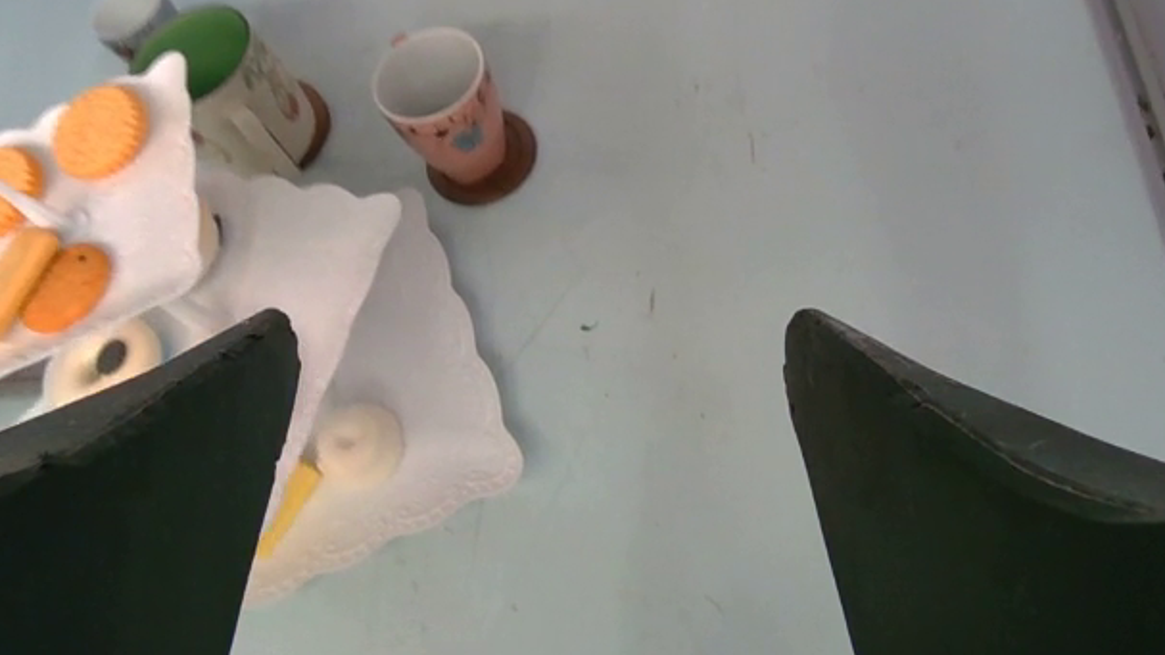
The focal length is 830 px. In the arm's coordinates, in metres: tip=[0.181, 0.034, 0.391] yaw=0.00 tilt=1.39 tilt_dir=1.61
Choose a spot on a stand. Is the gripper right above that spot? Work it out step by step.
Stand: pixel (432, 379)
Spot straight below the gripper: (700, 566)
Gap right in the picture ≈ -0.170 m
Gap up in the picture ≈ 0.125 m
Picture right, in the arm's axes = (cos(yaw), sin(yaw)) = (cos(0.00), sin(0.00)) = (1.000, 0.000)
Picture up, in the arm's axes = (-sin(yaw), cos(yaw)) = (0.000, 1.000)
Move = gap right · picture right + gap up · picture up = -0.170 · (1.000, 0.000) + 0.125 · (0.000, 1.000) = (-0.170, 0.125) m
Goal = tip + move = (0.181, 0.034) + (-0.170, 0.125) = (0.011, 0.159) m
Distance to move = √((-0.170)² + 0.125²) = 0.211 m
Lined up (within 0.02 m)? 0.211 ≥ 0.02, so no
